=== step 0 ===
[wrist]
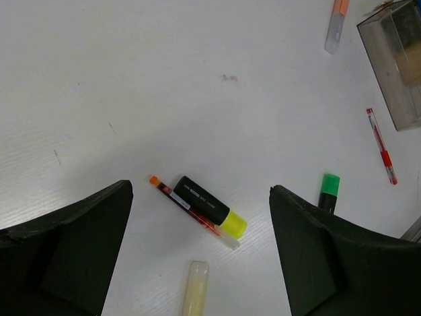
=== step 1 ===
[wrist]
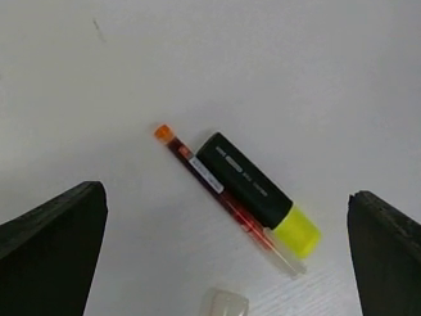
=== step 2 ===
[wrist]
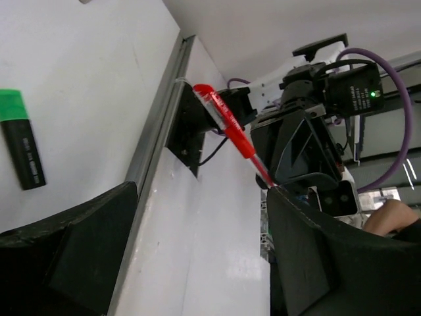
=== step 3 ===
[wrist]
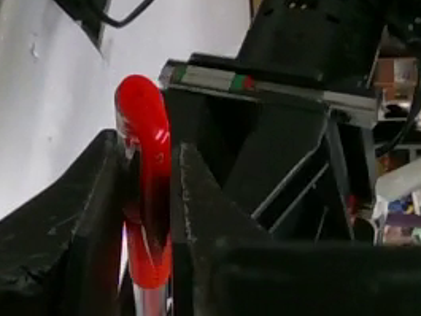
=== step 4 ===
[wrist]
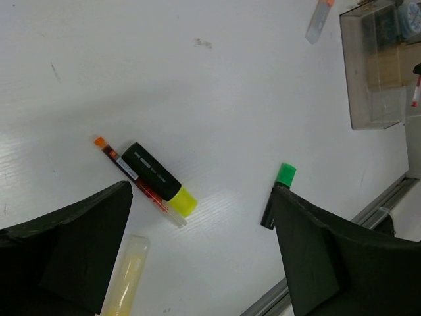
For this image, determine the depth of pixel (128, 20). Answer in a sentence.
I'd say 27.6 centimetres.
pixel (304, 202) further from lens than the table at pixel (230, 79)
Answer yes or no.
No
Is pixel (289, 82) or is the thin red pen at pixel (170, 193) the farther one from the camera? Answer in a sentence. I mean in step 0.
Pixel (289, 82), it's more distant.
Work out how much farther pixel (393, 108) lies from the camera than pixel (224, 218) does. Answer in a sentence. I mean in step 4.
I'd say 16.4 centimetres.
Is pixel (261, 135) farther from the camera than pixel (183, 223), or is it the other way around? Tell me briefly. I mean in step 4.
Farther: pixel (261, 135)
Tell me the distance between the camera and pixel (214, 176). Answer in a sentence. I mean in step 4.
The depth is 34.5 centimetres.
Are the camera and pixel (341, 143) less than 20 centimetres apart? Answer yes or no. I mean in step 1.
No
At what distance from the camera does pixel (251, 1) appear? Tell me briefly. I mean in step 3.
91.2 centimetres from the camera.
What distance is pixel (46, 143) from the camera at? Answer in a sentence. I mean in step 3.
It's roughly 42.5 centimetres from the lens.
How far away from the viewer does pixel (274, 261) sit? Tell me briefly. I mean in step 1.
35.4 centimetres.
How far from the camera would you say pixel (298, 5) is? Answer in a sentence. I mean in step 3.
Pixel (298, 5) sits about 25.9 centimetres away.
